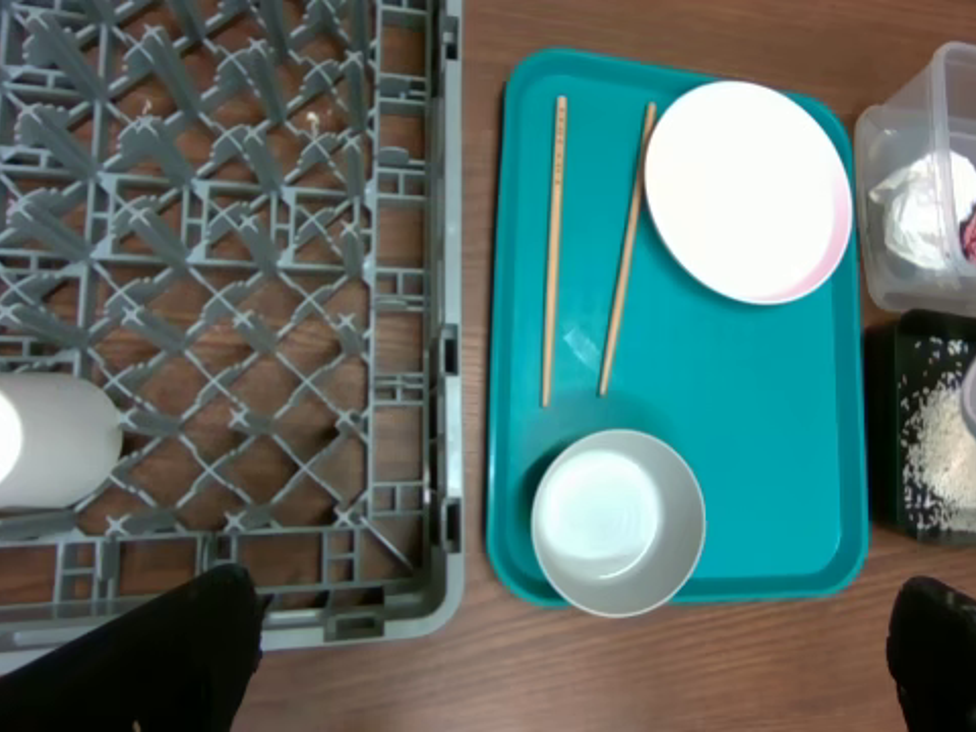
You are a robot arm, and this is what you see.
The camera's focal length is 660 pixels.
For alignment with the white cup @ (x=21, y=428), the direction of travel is left.
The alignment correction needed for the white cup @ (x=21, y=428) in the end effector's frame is 253 mm left and 83 mm down.
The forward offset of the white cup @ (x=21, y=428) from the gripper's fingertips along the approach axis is 184 mm.
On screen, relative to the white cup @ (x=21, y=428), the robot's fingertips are lower.
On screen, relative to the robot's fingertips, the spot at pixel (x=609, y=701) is lower.
